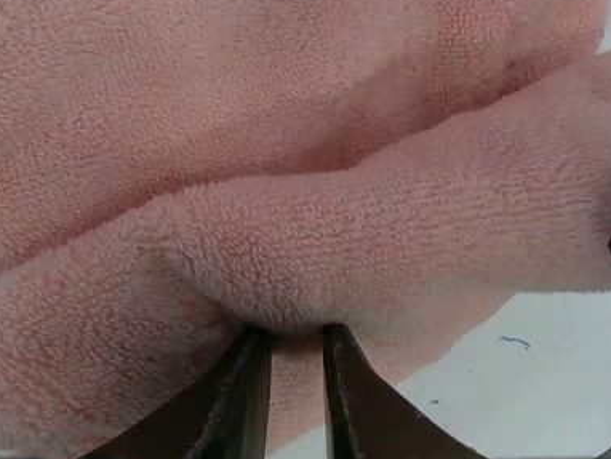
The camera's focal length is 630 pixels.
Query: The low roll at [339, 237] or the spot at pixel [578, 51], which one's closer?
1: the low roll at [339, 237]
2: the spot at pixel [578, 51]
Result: 1
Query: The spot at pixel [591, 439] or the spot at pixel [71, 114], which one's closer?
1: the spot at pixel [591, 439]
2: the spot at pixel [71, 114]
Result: 2
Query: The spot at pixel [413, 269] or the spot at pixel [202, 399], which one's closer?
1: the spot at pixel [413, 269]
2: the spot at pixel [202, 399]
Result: 2
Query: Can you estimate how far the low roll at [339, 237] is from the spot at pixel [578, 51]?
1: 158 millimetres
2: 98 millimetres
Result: 2
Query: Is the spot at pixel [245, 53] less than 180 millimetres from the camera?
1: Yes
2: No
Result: 1
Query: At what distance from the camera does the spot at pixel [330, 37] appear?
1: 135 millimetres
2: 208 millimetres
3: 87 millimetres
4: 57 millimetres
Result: 1
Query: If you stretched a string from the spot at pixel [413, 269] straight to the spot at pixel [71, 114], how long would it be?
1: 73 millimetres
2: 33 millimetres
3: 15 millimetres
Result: 1
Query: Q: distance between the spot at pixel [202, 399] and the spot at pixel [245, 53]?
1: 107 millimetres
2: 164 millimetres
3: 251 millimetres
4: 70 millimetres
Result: 4
